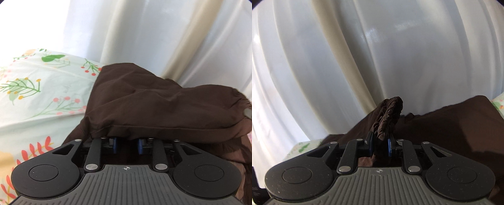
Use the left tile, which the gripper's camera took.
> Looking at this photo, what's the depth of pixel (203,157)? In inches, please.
2.4 in
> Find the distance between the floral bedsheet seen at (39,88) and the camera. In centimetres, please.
18.1 cm
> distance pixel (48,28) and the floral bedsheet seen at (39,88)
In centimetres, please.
30.1 cm
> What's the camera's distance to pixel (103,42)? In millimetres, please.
349 mm
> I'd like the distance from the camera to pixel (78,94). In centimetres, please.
20.4 cm
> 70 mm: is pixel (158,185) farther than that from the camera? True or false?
false
